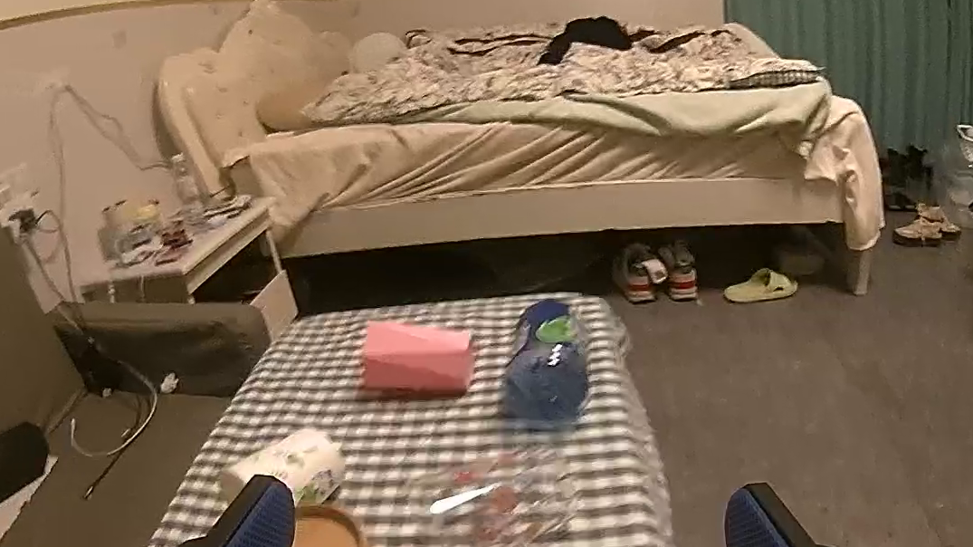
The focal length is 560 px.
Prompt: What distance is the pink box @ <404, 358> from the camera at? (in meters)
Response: Close to 0.491 m.

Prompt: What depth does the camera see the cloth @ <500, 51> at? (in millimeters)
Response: About 2020 mm.

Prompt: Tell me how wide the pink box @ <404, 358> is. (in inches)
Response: Around 2.4 in across.

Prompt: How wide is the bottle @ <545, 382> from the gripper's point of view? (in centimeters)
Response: It's about 6.1 cm across.

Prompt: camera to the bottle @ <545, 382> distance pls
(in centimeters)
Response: 44.0 cm from the camera.

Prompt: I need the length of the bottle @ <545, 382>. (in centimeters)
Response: Best guess, 11.4 cm.

